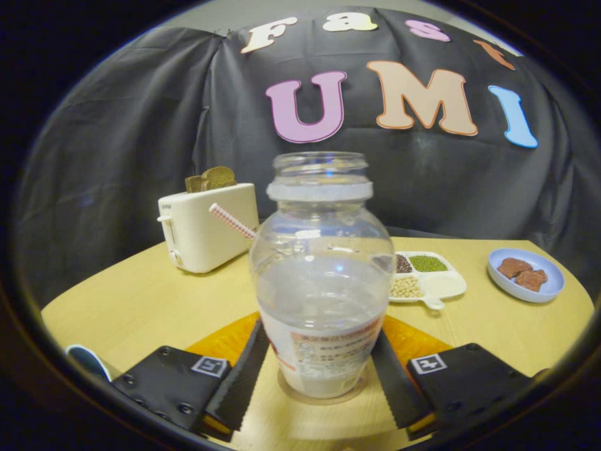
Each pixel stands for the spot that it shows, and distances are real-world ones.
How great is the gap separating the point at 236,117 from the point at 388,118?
0.599m

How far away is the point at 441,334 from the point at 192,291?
1.214ft

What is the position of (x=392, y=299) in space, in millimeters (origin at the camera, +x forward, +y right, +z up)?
(221, 112, -105)

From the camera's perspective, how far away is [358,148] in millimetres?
572

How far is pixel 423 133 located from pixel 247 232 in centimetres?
57.2

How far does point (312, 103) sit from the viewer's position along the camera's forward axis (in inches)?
23.03

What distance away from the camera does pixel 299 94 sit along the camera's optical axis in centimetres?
59.0

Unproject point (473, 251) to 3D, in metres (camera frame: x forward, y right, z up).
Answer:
(0.338, 0.388, -0.063)

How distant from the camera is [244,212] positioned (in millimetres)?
450

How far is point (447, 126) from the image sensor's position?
0.421 meters

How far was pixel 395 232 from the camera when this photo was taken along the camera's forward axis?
1.985ft

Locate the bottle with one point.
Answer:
(322,275)

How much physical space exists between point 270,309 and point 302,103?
0.742 m

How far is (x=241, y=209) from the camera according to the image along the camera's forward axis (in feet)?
1.438

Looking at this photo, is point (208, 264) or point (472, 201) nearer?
point (208, 264)

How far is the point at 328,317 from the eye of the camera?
0.227 feet

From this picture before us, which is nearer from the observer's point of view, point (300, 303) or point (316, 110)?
point (300, 303)
